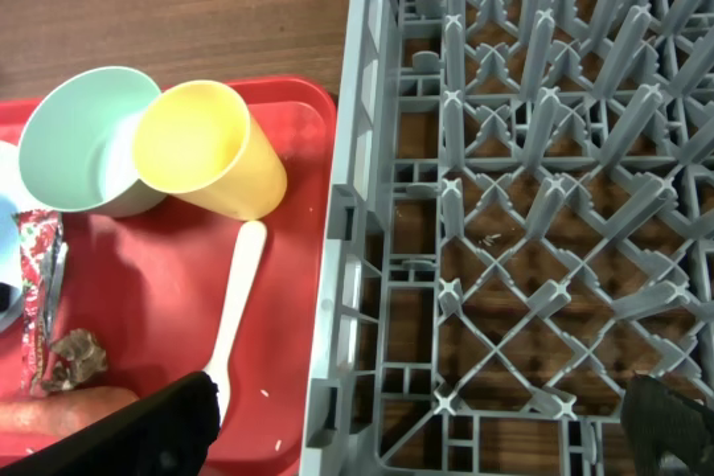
### How far is the white spoon at pixel 254,232 from me, looking through this camera (centimetres)? Answer in JSON.
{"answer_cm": 31.8}

### How far to the left or right of where the gripper is pointing is the white spoon at pixel 254,232 (centimetres)? Answer in JSON. Use signs: + is right.
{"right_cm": -12.3}

